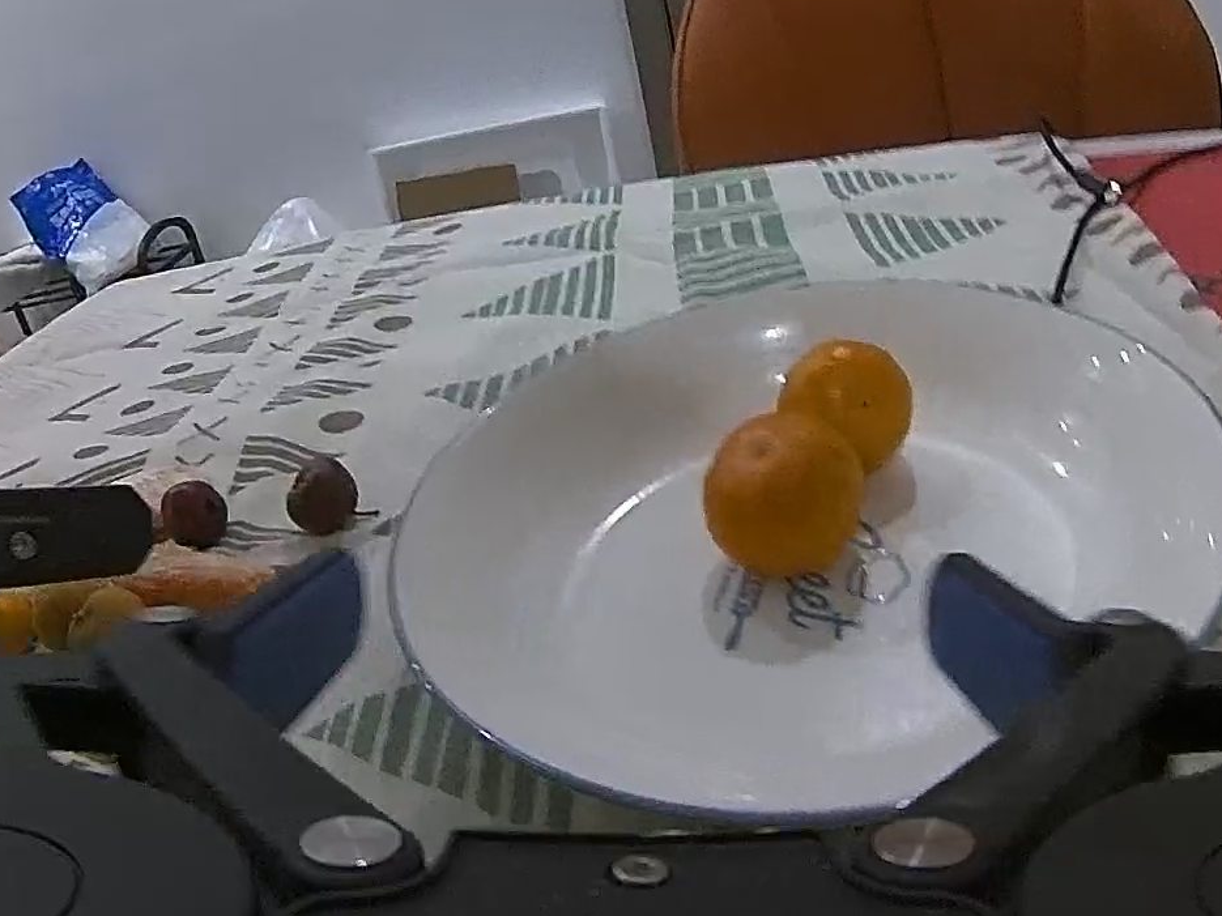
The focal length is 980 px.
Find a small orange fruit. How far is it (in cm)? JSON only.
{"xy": [783, 482], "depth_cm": 23.4}
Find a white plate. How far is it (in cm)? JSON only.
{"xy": [565, 600], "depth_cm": 25.0}
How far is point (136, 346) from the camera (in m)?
0.519
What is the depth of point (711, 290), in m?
0.426
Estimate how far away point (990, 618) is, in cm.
11.1
